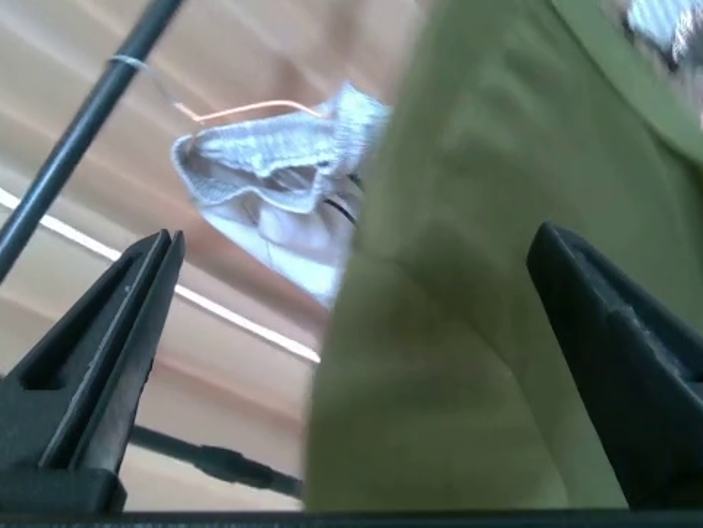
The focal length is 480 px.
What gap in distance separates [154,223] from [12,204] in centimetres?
16.0

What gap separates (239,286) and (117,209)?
211 mm

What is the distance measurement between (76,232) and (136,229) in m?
0.071

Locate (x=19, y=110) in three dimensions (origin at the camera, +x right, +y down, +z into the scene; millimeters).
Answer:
(-355, -165, 482)

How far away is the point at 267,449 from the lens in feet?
2.554

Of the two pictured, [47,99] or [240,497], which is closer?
[47,99]

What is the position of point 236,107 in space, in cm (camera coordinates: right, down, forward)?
(-15.5, -21.1, 62.8)

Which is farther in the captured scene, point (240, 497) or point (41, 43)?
point (240, 497)

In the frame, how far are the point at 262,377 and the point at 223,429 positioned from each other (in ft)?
0.330

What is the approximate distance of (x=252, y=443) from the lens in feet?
2.492

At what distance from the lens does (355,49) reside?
0.703 m

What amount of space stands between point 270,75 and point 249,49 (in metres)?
0.042

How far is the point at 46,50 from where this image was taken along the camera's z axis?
48.5cm

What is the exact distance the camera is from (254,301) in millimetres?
723

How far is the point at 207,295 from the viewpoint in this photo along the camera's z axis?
66.7 cm

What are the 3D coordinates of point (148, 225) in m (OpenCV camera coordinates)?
(-0.261, -0.051, 0.595)

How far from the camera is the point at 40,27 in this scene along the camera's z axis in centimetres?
48.1

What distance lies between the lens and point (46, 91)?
49.0cm

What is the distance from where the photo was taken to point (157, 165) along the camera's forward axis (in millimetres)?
586

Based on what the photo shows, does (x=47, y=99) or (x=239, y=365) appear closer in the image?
(x=47, y=99)
